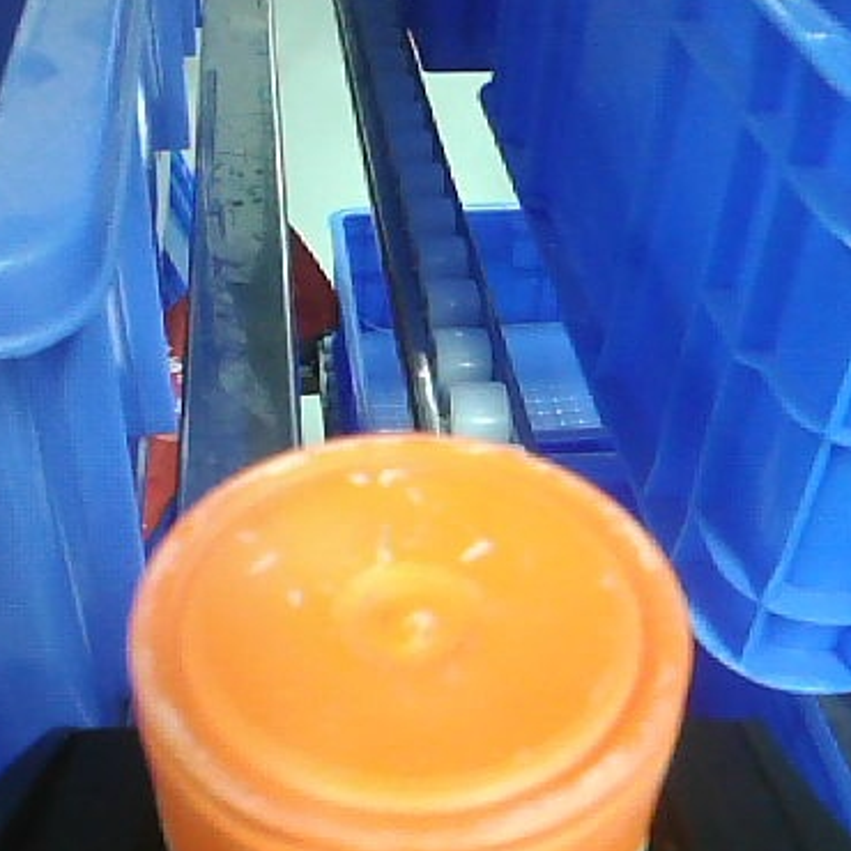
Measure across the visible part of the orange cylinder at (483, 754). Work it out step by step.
True size ≈ 3.9 cm
Edges: (146, 754), (675, 754)
Apparent size = 675 - 146 = 529 px
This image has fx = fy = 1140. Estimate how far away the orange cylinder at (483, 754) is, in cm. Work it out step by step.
Depth = focal length · true size / apparent size = 1140 · 3.9 / 529 = 8.4 cm
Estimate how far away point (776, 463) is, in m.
0.279
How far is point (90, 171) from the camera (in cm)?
17.9
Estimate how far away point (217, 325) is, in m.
0.388
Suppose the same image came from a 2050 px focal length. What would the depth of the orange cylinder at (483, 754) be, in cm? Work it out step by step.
Depth = focal length · true size / apparent size = 2050 · 3.9 / 529 = 15.1 cm
